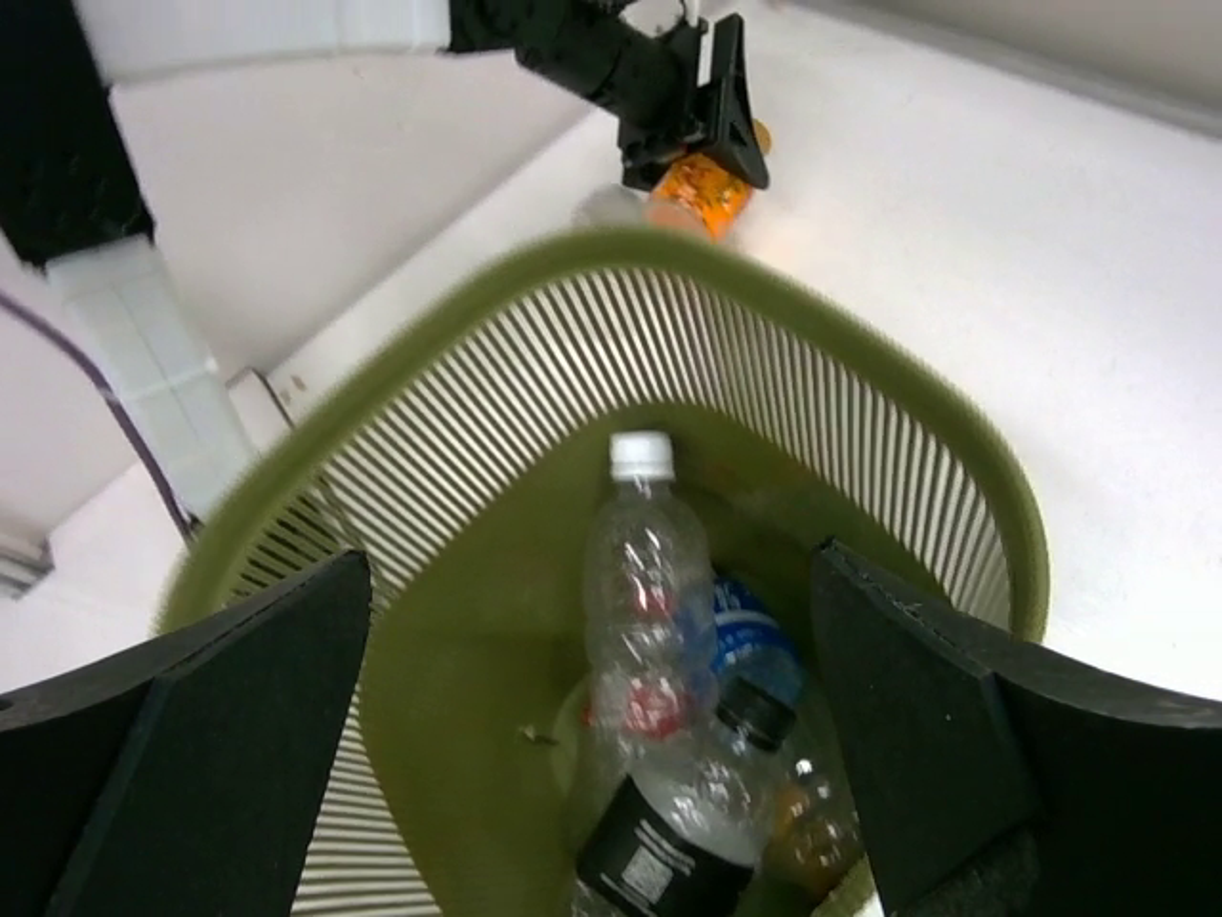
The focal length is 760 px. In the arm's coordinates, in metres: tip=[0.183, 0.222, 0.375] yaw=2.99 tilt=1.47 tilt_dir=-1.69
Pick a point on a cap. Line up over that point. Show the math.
Cap: pixel (749, 707)
Going straight down, the gripper lands at: (754, 769)
Offset right in the picture ≈ 0.001 m
Offset up in the picture ≈ 0.023 m
Picture right, in the arm's axes = (cos(yaw), sin(yaw)) = (cos(2.99), sin(2.99)) = (-0.989, 0.151)
Picture up, in the arm's axes = (-sin(yaw), cos(yaw)) = (-0.151, -0.989)
Move = offset right × picture right + offset up × picture up = 0.001 × (-0.989, 0.151) + 0.023 × (-0.151, -0.989) = (-0.004, -0.023) m
New position = tip + move = (0.183, 0.222) + (-0.004, -0.023) = (0.179, 0.199) m
Distance to move = √((-0.004)² + (-0.023)²) = 0.023 m
Lined up before the move (within 0.02 m)? 0.023 ≥ 0.02, so no
